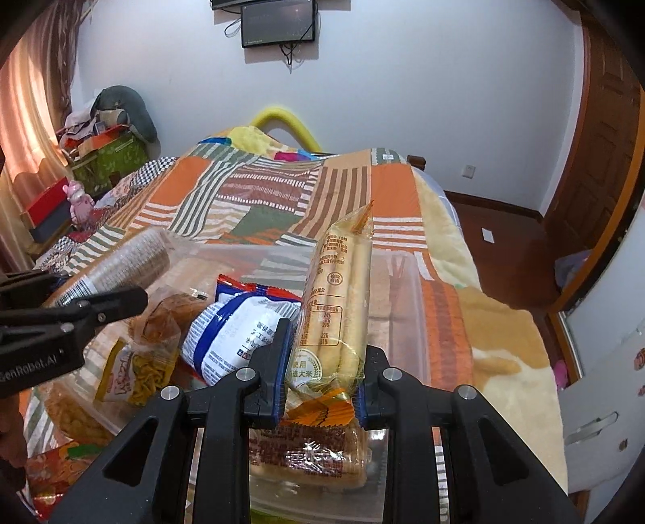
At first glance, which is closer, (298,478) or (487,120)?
(298,478)

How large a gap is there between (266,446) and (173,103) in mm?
1787

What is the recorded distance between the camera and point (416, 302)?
0.431 ft

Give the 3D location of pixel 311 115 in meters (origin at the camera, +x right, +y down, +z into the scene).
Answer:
(-0.020, -0.876, 1.235)

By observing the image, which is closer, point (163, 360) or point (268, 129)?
point (163, 360)

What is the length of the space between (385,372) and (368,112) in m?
1.47

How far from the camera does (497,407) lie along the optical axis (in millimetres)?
126

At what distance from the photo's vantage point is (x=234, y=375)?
7.6 cm

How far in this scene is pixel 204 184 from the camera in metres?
0.54

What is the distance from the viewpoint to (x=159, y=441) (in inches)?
1.75

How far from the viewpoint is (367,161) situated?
0.56 metres

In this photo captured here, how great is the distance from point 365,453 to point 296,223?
396mm

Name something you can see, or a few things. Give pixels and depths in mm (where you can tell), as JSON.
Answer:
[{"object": "brown pastry", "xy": [169, 315], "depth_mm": 164}, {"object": "yellow noodle-snack bag", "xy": [137, 371]}, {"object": "patchwork quilt", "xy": [250, 194], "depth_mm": 488}]

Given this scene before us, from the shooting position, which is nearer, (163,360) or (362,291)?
(362,291)

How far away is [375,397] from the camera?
0.236ft

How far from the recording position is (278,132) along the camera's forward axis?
1.31 m

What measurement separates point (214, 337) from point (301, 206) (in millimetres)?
379

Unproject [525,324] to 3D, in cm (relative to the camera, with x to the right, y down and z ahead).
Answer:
(23.0, 6.1, 19.5)
